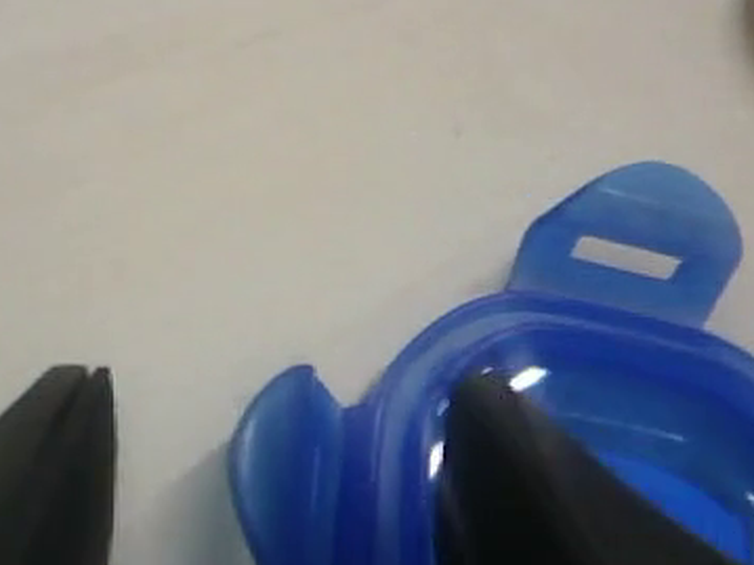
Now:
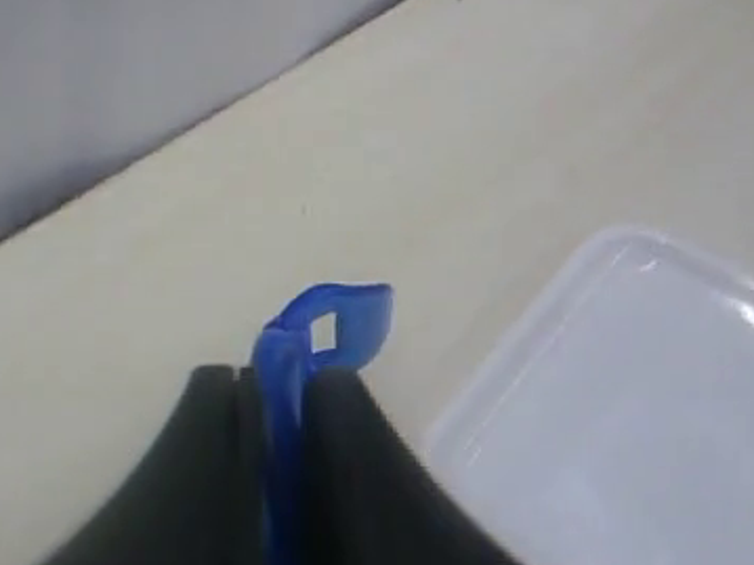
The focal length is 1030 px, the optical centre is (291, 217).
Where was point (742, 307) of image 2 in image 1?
out of view
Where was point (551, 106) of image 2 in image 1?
out of view
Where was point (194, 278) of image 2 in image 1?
out of view
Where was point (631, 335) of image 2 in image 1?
out of view
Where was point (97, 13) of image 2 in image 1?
out of view
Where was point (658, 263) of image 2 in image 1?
out of view
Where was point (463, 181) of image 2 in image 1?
out of view
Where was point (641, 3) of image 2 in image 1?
out of view
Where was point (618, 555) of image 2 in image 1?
out of view
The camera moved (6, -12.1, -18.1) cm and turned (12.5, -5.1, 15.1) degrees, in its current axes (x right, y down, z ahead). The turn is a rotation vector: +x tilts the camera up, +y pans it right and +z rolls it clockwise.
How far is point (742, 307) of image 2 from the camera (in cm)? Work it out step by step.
Match in image 1: out of view, so can't triangulate
Estimated depth ≈ 47.1 cm
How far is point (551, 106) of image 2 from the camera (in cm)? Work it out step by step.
Match in image 1: out of view, so can't triangulate
Estimated depth ≈ 58.1 cm
